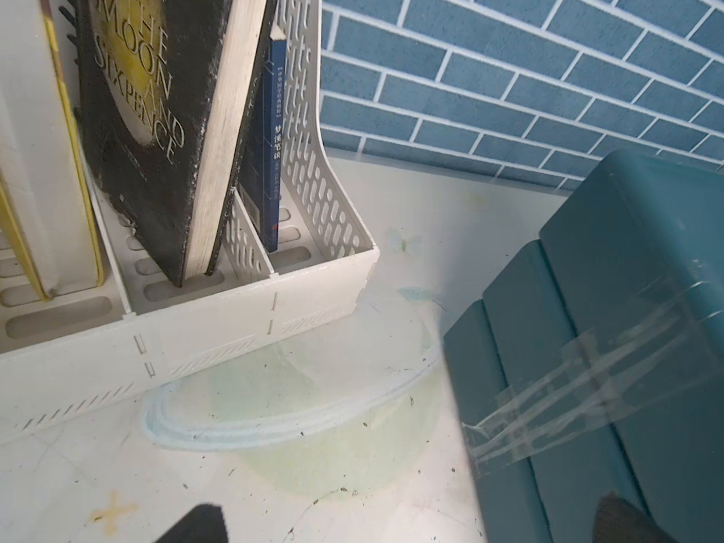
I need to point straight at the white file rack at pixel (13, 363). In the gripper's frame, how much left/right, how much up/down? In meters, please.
Left by 0.193 meters / down by 0.032 meters.

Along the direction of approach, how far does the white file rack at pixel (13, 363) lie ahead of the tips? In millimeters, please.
~88 millimeters.

